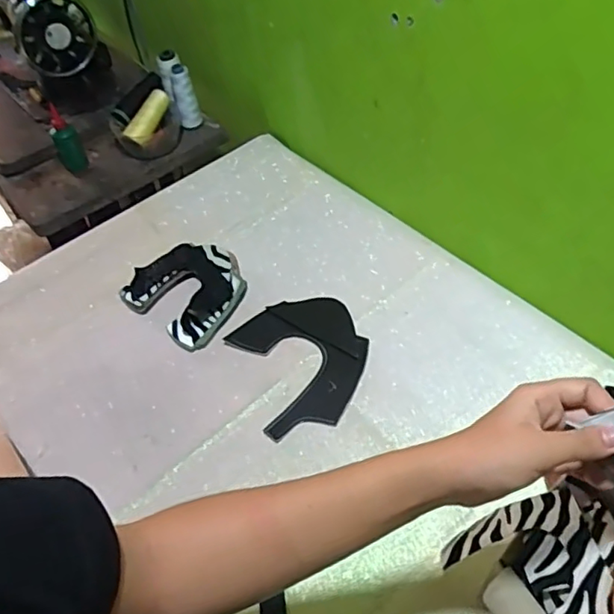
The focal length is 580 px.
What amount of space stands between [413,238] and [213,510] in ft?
1.915

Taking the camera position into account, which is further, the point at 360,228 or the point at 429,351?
the point at 360,228

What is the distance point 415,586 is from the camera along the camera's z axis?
54.6 centimetres

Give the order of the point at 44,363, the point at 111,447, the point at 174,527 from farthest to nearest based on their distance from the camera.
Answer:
1. the point at 44,363
2. the point at 111,447
3. the point at 174,527

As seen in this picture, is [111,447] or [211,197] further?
[211,197]

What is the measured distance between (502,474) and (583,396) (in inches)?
2.90

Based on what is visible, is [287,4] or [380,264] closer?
[380,264]

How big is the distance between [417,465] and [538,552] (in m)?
0.171

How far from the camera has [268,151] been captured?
0.994 meters

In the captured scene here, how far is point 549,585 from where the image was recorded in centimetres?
43.6

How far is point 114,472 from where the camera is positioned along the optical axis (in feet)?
2.190

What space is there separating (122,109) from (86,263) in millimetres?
348

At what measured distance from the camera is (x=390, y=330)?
29.47 inches

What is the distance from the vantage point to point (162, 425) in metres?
0.691

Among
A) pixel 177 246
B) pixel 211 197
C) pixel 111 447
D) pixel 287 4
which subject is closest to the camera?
pixel 111 447

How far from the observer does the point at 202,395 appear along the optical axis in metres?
0.715

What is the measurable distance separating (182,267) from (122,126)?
35.1 centimetres

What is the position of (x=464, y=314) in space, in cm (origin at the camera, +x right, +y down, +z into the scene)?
(20.3, 1.0, 74.5)

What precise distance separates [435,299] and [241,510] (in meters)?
0.477

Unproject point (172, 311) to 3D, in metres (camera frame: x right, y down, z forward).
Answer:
(-0.182, 0.006, 0.783)

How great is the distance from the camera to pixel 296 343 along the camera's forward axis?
0.747 m

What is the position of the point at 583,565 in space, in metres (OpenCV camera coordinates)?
(0.204, 0.191, 0.424)

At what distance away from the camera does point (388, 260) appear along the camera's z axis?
0.828 meters
